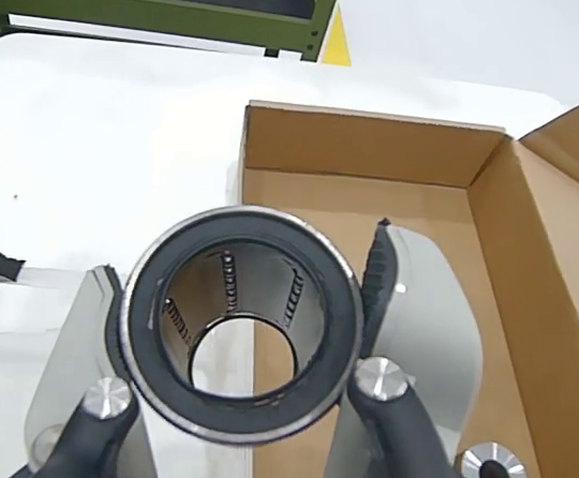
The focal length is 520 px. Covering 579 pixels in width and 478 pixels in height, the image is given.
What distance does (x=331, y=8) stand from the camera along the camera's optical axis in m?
0.81

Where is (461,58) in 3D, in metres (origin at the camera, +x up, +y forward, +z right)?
(0.586, 1.708, 0.552)

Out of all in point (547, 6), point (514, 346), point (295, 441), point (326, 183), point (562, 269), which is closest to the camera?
point (295, 441)

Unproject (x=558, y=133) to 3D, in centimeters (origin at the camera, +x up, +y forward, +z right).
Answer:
(8.5, 42.2, 21.6)

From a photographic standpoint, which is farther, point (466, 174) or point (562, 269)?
point (466, 174)

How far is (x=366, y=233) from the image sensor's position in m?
0.42

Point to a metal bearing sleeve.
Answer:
[242,325]

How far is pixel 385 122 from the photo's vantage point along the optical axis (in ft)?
1.33

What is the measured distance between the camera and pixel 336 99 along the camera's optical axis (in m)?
0.51

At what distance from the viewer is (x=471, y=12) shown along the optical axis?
1896 millimetres

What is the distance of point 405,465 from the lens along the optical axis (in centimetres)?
7.5

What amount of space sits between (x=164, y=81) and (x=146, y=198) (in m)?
0.14

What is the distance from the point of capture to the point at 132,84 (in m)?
0.48

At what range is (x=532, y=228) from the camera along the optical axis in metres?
0.38

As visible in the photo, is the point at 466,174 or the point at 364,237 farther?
the point at 466,174

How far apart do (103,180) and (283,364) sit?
0.686 feet

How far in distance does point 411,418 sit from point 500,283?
35.1cm

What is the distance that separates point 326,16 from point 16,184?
1.957 feet
